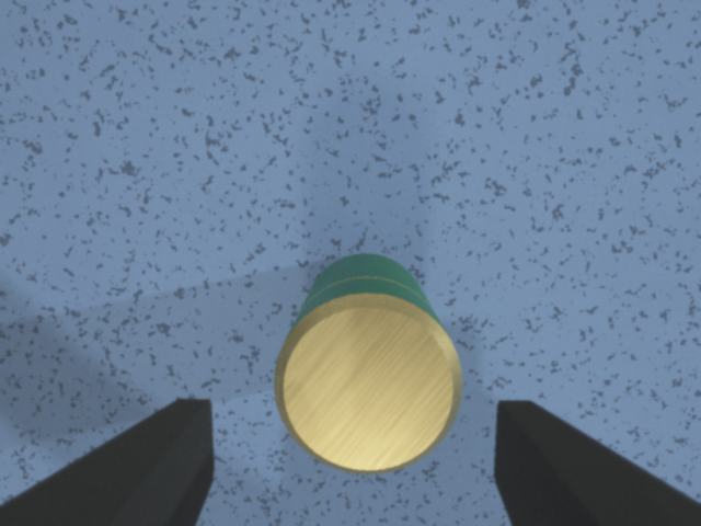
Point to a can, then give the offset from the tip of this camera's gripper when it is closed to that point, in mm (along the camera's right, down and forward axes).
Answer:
(367,369), offset (5, 3, 80)

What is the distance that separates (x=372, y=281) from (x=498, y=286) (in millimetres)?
119

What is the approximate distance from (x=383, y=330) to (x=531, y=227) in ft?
0.496

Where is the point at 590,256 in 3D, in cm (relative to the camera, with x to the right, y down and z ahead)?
(13.2, -0.3, 30.1)

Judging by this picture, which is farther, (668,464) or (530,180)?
(668,464)

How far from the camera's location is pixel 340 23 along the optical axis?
287 millimetres

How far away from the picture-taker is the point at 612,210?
0.974 feet

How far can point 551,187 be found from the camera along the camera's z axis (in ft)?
0.971

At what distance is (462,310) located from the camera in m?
0.306

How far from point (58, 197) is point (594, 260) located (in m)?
0.298

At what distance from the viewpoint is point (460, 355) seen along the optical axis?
0.310m

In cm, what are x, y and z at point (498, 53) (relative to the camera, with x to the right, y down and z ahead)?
(7.8, -11.0, 28.7)

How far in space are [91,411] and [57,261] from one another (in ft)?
0.294

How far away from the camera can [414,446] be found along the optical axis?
0.620 ft

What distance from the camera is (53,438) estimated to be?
1.056 ft

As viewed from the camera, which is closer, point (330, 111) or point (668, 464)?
point (330, 111)

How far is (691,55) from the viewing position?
0.285m
